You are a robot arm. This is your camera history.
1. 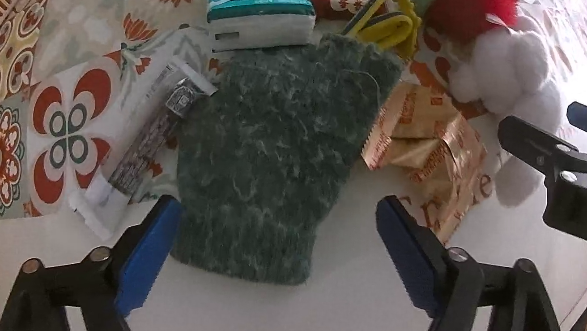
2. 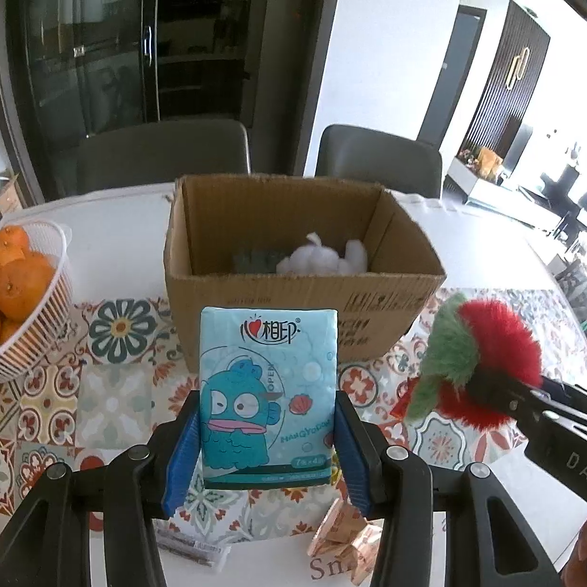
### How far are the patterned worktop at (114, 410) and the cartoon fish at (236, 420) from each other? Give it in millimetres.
about 246 millimeters

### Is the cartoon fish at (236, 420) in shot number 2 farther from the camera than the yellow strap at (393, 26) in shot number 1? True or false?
false

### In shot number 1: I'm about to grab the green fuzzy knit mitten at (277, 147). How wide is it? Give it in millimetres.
about 83 millimeters

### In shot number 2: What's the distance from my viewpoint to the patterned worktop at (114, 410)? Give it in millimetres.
about 280 millimeters

